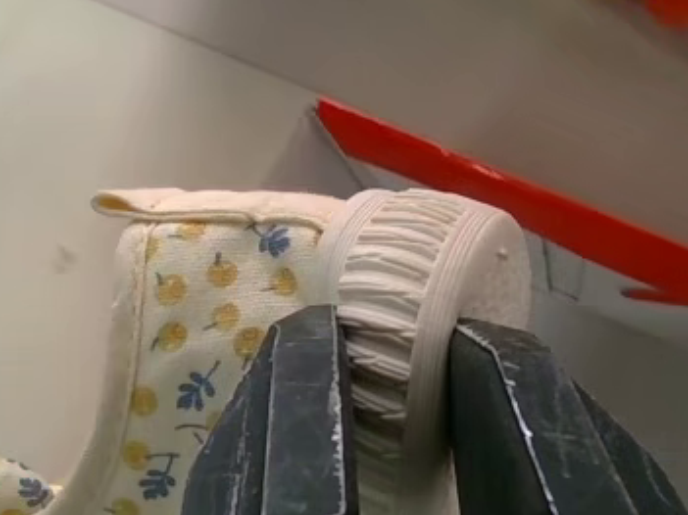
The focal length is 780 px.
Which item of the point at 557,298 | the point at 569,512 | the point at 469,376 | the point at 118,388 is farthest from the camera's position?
the point at 557,298

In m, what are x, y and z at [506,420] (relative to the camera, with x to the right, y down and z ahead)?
(0.015, 0.015, 0.072)

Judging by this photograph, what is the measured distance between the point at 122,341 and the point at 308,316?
45 mm

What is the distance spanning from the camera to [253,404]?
0.240 feet

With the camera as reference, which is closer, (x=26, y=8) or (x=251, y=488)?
(x=251, y=488)

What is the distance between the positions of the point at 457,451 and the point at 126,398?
61 mm

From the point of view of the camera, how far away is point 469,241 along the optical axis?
0.103 meters

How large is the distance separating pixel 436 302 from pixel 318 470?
37 millimetres

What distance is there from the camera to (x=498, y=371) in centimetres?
7.9

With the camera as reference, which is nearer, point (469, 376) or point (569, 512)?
point (569, 512)

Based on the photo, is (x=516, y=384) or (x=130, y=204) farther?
(x=130, y=204)

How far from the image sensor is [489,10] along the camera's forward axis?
0.290 metres

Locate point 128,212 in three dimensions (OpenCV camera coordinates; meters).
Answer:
(-0.037, -0.008, 0.134)

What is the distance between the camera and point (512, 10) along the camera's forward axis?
11.32 inches

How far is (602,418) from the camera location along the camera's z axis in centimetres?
7.3

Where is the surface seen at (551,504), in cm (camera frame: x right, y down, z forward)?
(1.7, 2.0, 6.3)

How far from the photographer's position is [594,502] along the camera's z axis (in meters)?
0.063

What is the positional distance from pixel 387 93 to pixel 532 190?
0.100 meters

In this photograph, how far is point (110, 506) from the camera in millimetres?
135

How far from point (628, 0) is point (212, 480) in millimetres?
259

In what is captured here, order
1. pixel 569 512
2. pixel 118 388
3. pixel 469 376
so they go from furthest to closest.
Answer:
1. pixel 118 388
2. pixel 469 376
3. pixel 569 512

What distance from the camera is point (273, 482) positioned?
6.3cm

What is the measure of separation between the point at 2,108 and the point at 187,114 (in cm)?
8.8
